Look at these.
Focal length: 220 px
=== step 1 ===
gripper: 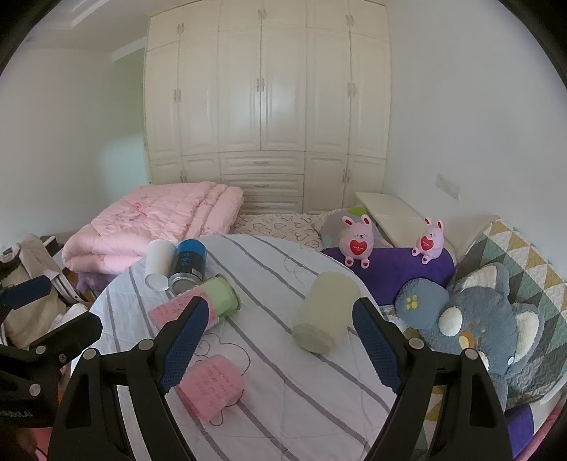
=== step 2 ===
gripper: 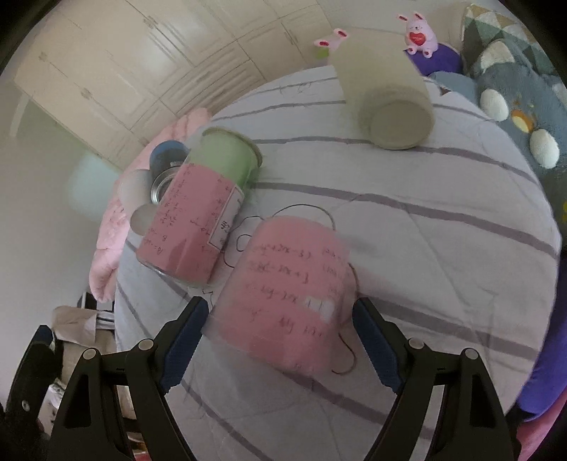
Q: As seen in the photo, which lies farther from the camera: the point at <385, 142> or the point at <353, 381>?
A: I think the point at <385, 142>.
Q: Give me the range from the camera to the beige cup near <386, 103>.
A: It's about 10.8 centimeters away.
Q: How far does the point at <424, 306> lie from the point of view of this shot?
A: Its depth is about 9.7 centimeters.
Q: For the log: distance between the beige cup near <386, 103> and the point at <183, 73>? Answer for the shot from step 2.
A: 188.8 centimeters
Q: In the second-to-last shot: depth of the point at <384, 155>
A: 180.5 centimeters.
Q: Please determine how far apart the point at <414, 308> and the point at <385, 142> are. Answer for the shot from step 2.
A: Somewhere around 12.0 centimeters.
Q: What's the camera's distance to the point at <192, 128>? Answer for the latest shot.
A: 106.1 centimeters from the camera.
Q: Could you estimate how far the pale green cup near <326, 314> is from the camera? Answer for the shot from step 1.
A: Estimated at 26.6 centimeters.
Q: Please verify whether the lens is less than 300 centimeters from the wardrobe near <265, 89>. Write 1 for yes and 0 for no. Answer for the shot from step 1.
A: 1
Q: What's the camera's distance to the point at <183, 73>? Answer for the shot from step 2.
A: 123.4 centimeters from the camera.
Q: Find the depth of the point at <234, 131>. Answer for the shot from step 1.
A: Depth: 177.6 centimeters.
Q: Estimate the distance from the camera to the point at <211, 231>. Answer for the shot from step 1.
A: It's roughly 108.6 centimeters from the lens.
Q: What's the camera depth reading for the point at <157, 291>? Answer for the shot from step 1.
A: Looks like 37.2 centimeters.
